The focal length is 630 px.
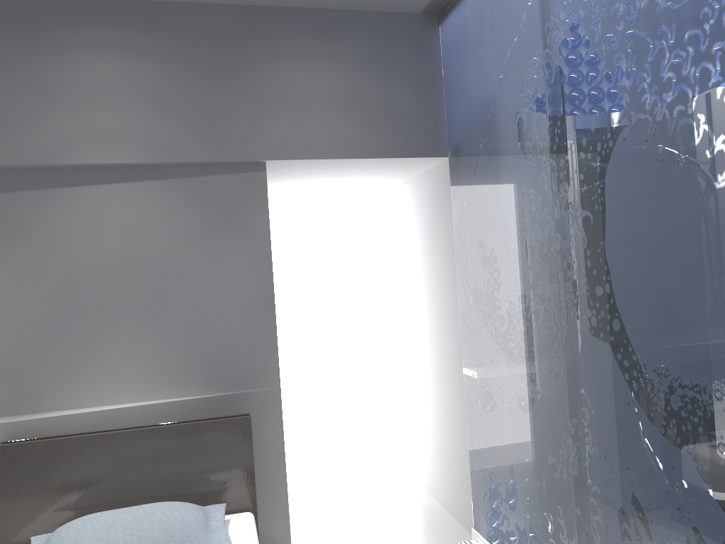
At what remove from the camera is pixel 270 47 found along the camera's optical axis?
9.99 feet

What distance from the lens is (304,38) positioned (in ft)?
10.1

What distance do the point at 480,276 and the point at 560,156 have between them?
2.94 ft

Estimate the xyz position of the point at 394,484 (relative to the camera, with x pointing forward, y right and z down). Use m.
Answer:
(4.20, 0.22, 1.42)

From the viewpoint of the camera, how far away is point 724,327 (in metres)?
1.53

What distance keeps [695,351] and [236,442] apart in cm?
191

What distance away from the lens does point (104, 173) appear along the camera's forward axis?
2885mm

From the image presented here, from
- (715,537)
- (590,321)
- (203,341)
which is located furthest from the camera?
(203,341)

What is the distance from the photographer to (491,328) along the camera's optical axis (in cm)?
287

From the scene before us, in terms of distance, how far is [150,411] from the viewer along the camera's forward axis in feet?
9.34

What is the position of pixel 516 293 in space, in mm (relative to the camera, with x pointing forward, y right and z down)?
(2616, 642, 90)

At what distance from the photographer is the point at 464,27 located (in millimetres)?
2948

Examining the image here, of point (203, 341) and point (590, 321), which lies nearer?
point (590, 321)

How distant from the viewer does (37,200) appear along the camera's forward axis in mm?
2819

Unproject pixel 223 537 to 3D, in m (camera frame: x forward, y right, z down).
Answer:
(2.34, -0.52, 0.99)

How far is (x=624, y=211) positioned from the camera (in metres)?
1.87

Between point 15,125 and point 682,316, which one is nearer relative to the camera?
point 682,316

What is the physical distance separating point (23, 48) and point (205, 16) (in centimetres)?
81

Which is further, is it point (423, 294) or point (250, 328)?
point (423, 294)

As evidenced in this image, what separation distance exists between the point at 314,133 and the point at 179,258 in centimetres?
89

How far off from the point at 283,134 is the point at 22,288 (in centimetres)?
138

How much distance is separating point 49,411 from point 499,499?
2.08 meters

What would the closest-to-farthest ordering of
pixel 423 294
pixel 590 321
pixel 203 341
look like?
1. pixel 590 321
2. pixel 203 341
3. pixel 423 294
